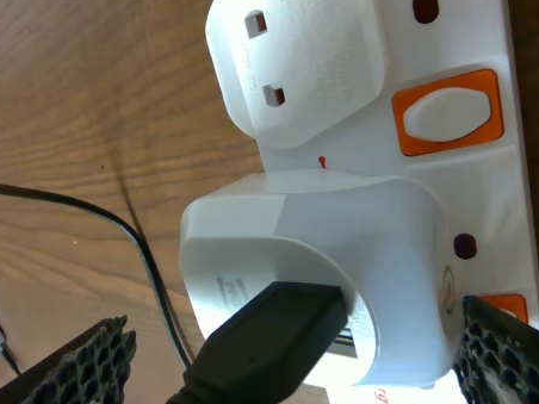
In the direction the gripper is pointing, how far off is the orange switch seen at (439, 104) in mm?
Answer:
15
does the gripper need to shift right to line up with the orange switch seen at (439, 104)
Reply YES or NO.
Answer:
YES
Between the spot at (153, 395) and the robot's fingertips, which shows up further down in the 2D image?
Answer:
the spot at (153, 395)
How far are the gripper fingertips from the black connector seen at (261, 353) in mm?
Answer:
38
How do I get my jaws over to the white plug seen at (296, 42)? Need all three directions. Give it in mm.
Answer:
5 to the right / 66 up / 30 forward
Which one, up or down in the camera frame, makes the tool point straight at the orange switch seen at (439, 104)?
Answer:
up
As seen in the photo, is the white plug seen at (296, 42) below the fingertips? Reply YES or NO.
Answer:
NO
